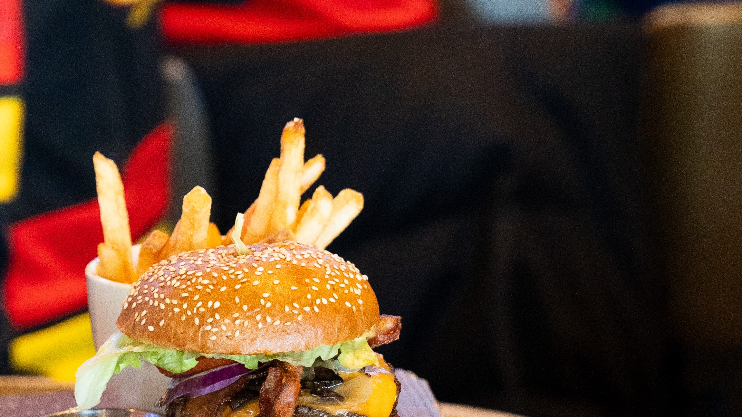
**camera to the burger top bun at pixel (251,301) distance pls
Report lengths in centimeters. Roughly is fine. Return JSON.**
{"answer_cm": 86}

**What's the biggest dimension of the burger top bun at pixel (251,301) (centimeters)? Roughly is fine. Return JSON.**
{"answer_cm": 12}

